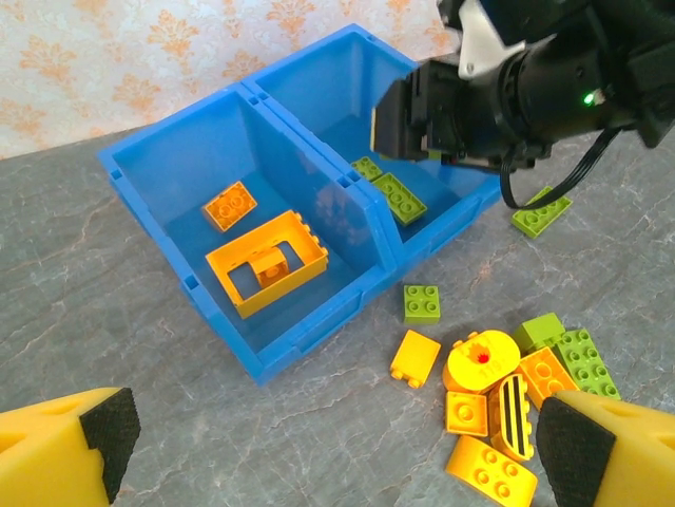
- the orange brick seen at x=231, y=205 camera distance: 0.44 m
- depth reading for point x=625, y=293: 0.40 m
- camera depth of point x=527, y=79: 0.23 m
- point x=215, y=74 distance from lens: 0.54 m
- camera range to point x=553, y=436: 0.09 m
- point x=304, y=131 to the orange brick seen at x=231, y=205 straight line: 0.12 m
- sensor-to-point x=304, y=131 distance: 0.37 m
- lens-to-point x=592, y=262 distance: 0.42 m
